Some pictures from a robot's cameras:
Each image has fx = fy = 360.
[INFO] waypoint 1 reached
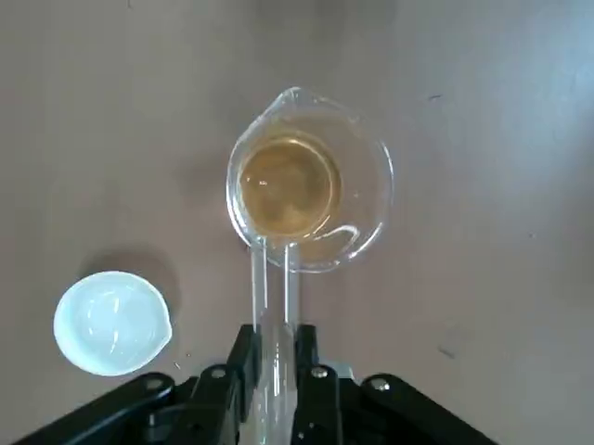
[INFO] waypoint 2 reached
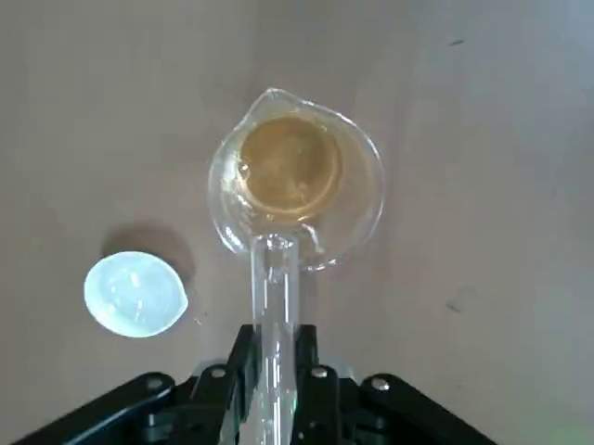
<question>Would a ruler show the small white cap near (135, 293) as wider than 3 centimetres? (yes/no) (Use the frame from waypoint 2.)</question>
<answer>yes</answer>
